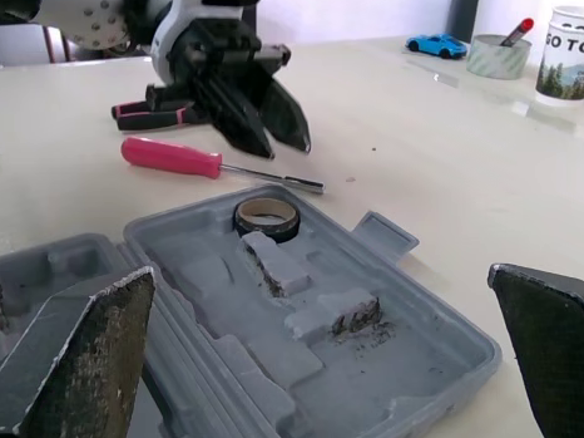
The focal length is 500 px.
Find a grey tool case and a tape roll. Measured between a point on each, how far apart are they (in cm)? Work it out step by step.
Grey tool case: at (255, 377), depth ≈ 22.4 cm
Tape roll: at (273, 217), depth ≈ 32.6 cm
Difference across the image ≈ 8.0 cm
Depth difference = 32.6 − 22.4 = 10.2 cm
Total distance = √(difference across the image² + depth difference²) = √(8.0² + 10.2²) = 13.0 cm
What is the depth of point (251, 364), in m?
0.230
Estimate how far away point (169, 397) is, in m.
0.210
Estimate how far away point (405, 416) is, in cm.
20.4
